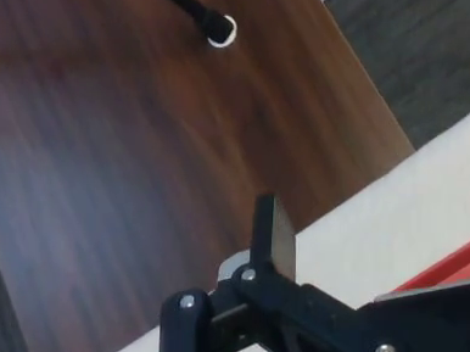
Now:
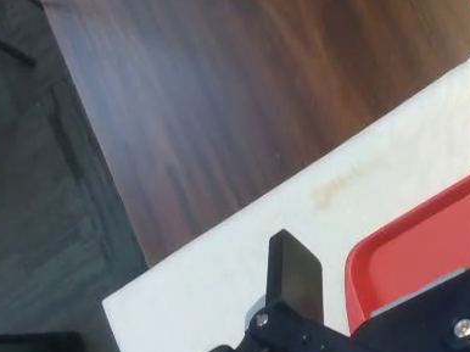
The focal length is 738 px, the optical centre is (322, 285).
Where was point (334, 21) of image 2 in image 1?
[253, 137]
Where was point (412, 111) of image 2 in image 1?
[335, 223]
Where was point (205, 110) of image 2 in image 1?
[116, 227]
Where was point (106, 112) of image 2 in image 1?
[8, 232]
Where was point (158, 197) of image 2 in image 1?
[61, 321]
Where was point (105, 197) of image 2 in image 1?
[18, 333]
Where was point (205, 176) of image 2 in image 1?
[114, 296]
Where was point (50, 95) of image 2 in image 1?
out of view
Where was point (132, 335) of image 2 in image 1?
out of view
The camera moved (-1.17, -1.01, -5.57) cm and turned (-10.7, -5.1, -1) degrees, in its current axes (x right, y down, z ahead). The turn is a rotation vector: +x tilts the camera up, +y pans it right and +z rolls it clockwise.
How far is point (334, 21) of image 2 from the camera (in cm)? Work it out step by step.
Same point in image 1: (253, 137)
Lens distortion: small
Corrected for the turn = (253, 137) rotated by (10.7, 5.1, 1) degrees = (321, -14)
Shift in y = -14 - 21 = -35 px
Pixels from centre = -14 - 285 = -299 px
Depth = (focal length * move down - pixels from centre * move ahead) / shift = (738 * (-1.01) - (-299) * (-5.57)) / (-35) = (-745.38 - 1665.43) / (-35) = -2410.81 / (-35) = 68.9 cm
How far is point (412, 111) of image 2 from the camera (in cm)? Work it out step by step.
Same point in image 1: (335, 223)
Lens distortion: small
Corrected for the turn = (335, 223) rotated by (10.7, 5.1, 1) degrees = (405, 80)
Shift in y = 80 - 111 = -31 px
Pixels from centre = 80 - 285 = -205 px
Depth = (focal length * move down - pixels from centre * move ahead) / shift = (738 * (-1.01) - (-205) * (-5.57)) / (-31) = (-745.38 - 1141.85) / (-31) = -1887.23 / (-31) = 60.9 cm
